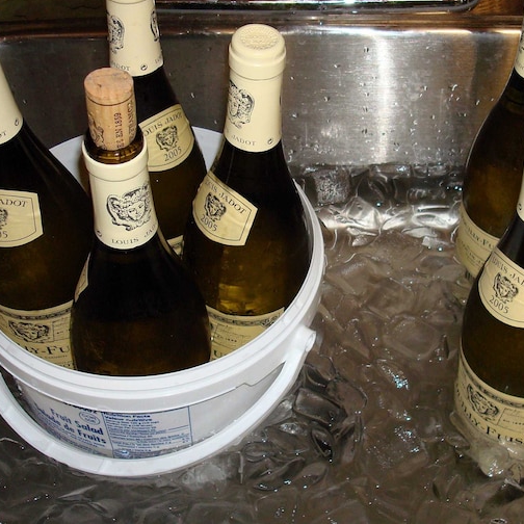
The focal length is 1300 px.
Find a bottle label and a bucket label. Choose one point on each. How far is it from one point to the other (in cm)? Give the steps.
Bottle label: pixel (512, 416), depth ≈ 74.5 cm
Bucket label: pixel (113, 427), depth ≈ 71.4 cm
Offset across the image ≈ 22.4 cm
Depth offset = 74.5 - 71.4 = 3.1 cm
Total distance = √(offset across the image² + depth offset²) = √(22.4² + 3.1²) = 22.6 cm
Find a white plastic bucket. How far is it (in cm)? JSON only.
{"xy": [146, 402], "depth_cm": 69.4}
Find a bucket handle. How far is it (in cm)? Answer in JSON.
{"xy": [134, 464], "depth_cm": 74.1}
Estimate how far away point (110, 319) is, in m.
0.75
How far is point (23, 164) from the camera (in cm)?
75.9
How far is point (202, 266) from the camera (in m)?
0.79
